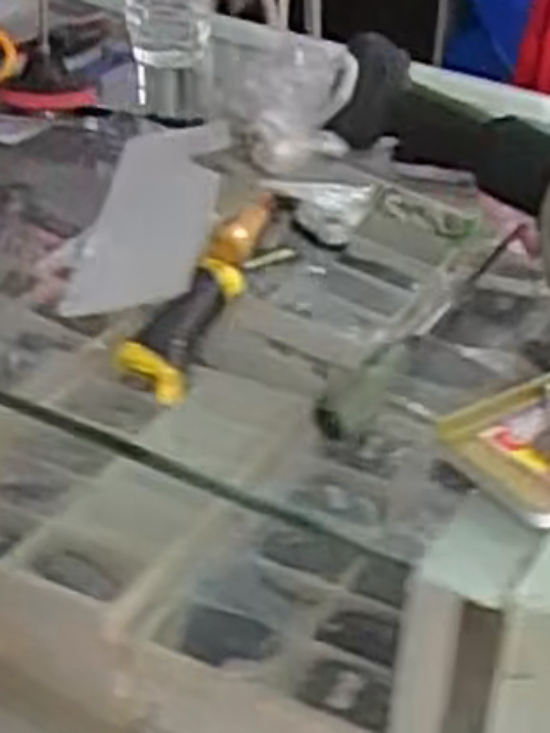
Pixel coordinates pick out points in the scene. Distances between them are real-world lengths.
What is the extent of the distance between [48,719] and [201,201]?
36.1 centimetres

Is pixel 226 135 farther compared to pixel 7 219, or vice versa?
pixel 7 219

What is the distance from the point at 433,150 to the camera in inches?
34.46

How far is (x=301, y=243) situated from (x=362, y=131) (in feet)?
0.34

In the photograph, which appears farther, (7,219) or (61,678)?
(7,219)

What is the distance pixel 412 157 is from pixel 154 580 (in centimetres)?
33.2

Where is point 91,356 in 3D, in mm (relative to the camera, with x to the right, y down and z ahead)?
(-133, -7, 952)

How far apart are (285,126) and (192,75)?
0.659 ft

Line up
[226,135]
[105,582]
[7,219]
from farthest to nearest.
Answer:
[7,219] > [226,135] > [105,582]

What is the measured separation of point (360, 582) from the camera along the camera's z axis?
802 millimetres

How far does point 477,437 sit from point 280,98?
0.35m

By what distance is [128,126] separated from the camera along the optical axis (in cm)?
94.1

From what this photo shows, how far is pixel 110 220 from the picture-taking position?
95.3 centimetres

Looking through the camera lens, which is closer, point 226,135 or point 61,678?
point 61,678

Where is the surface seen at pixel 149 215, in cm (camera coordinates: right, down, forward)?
(-9.0, -10.9, 94.1)

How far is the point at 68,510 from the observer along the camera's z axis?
843 millimetres

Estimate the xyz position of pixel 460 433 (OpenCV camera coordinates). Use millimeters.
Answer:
(95, 34, 673)

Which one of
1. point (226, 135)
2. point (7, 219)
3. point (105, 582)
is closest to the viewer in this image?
point (105, 582)

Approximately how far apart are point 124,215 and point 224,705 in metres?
0.37

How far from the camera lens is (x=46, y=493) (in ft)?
2.79

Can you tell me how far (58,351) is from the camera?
0.96 meters

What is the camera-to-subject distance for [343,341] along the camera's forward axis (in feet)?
3.07

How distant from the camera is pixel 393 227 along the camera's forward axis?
3.559 ft
